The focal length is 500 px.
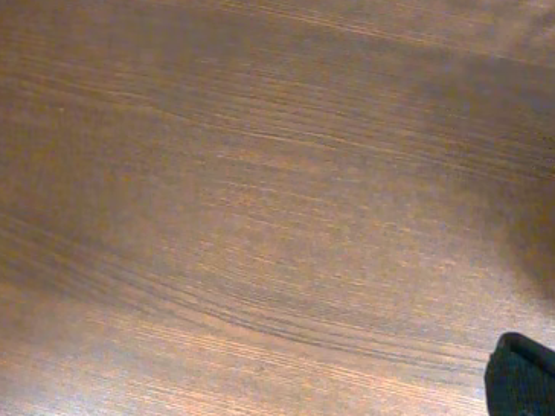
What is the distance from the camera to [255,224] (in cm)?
42.3

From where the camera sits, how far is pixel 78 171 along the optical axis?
0.433 m

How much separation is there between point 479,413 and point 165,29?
0.419m

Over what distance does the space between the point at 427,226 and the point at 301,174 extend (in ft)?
0.371

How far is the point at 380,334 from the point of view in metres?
0.413

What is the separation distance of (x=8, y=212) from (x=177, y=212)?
0.511 feet

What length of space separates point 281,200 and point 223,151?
0.216ft

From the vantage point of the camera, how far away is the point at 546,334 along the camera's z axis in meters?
0.407

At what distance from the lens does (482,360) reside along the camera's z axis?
408mm

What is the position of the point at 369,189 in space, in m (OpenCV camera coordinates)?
(0.077, -0.016, 0.421)

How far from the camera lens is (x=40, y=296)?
1.398 ft

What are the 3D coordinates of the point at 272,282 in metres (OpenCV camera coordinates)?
(-0.005, 0.062, 0.419)

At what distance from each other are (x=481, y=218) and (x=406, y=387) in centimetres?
15.1

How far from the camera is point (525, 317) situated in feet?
1.341

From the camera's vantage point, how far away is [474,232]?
41.5cm

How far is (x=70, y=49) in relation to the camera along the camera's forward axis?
17.37 inches

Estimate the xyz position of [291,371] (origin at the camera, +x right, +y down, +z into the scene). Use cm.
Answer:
(1.1, 13.4, 41.4)

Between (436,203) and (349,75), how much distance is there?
0.131 metres
